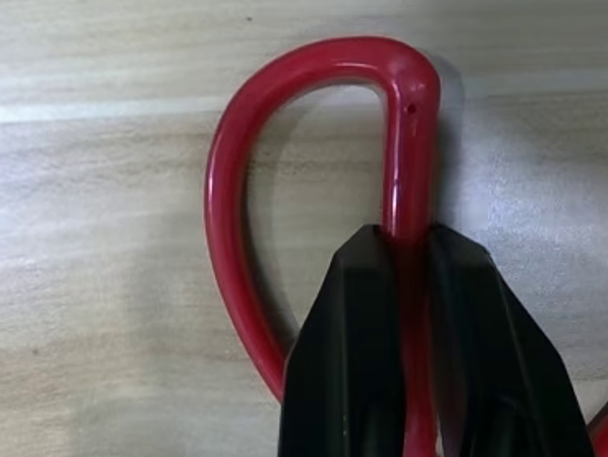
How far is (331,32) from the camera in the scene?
5.22 inches

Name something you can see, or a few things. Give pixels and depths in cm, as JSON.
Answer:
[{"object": "red-handled scissors", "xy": [350, 115], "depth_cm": 13.7}]

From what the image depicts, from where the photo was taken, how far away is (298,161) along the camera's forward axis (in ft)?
0.460

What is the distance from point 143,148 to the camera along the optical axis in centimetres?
14.1

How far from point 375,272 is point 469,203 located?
0.126ft

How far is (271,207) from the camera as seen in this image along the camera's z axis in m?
0.142

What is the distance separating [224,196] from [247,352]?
0.112ft

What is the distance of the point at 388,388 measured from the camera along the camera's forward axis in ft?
0.280

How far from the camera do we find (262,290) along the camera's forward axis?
0.145 m

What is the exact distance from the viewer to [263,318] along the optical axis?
0.467ft

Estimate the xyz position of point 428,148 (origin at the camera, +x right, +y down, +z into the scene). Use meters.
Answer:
(0.025, -0.016, 0.130)

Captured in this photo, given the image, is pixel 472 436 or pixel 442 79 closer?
pixel 472 436

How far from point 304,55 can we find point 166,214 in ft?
0.147

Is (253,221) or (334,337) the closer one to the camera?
(334,337)

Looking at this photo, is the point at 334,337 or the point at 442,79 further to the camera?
the point at 442,79

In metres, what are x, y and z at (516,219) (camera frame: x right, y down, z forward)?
(0.045, -0.002, 0.134)

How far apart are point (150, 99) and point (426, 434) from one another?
3.54 inches

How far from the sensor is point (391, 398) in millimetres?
85
